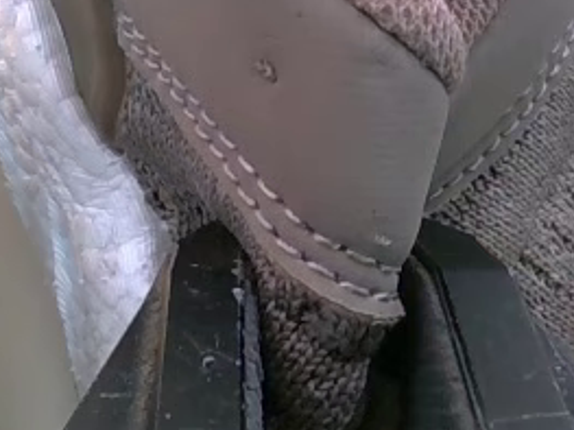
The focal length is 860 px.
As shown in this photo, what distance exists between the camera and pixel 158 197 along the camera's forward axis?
92mm

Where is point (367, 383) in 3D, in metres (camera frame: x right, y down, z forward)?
(0.007, 0.015, 0.081)

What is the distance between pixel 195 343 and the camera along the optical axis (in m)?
0.07

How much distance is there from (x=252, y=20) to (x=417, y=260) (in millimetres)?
26

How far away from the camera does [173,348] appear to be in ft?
0.22

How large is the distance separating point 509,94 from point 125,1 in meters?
0.04

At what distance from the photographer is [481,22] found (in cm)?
7.8

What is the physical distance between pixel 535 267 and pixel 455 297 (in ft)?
0.08

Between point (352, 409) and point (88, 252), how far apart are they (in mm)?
39

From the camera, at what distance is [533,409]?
0.07 metres

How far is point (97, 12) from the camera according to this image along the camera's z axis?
0.08 meters

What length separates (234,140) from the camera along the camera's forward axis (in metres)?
0.08

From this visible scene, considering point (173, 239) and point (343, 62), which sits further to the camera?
point (173, 239)

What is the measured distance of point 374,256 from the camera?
0.244 ft

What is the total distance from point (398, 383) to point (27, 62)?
0.05 meters

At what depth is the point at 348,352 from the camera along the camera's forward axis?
0.251 ft

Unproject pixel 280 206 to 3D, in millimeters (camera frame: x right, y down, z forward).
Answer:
(-1, -1, 74)

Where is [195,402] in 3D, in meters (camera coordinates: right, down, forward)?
(-0.007, 0.014, 0.064)
